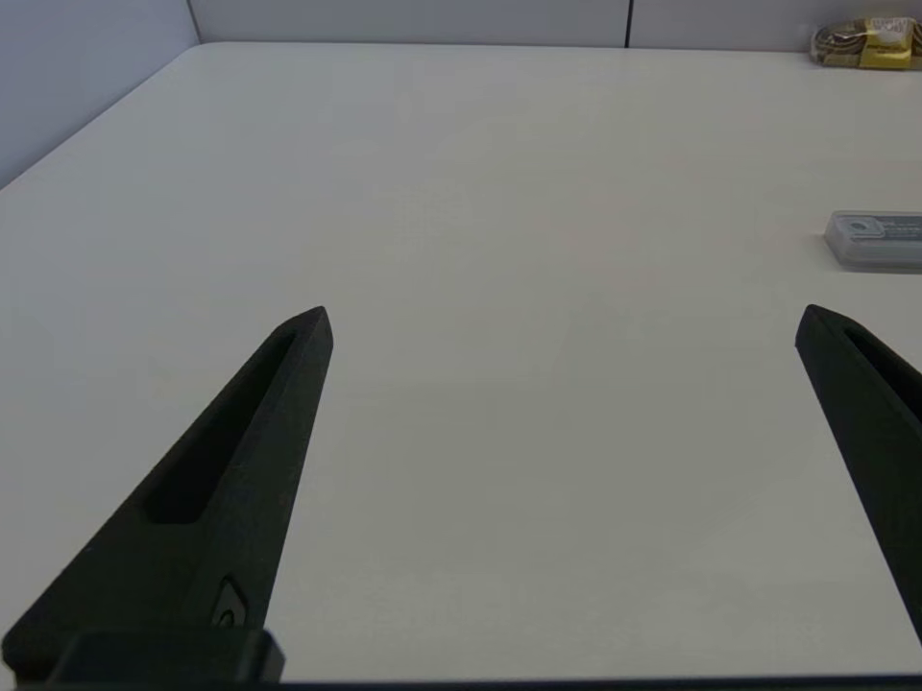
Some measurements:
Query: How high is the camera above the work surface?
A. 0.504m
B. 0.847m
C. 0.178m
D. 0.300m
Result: C
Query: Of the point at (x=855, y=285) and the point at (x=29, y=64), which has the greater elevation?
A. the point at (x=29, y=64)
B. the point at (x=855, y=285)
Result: A
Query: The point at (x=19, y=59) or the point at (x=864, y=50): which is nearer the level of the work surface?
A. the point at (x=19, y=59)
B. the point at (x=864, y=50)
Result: B
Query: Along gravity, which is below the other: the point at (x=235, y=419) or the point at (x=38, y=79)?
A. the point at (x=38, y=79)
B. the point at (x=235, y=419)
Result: A
